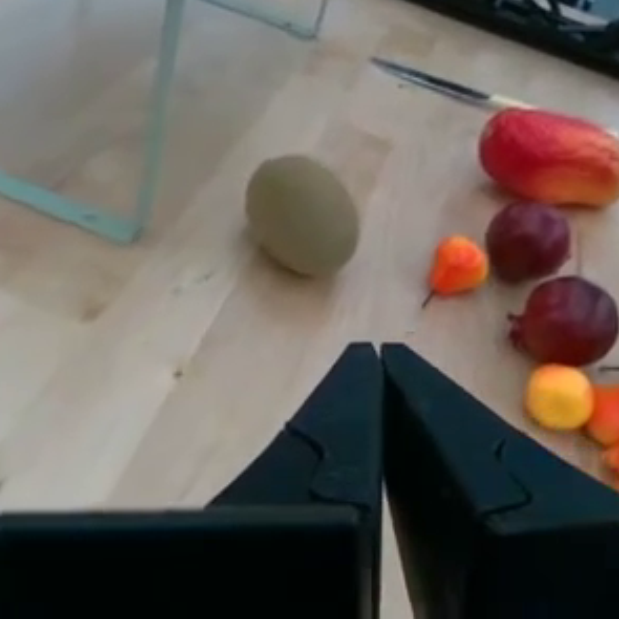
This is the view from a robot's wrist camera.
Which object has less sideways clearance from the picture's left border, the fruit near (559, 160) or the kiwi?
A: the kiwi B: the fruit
A
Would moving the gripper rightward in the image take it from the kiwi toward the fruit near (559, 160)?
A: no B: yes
B
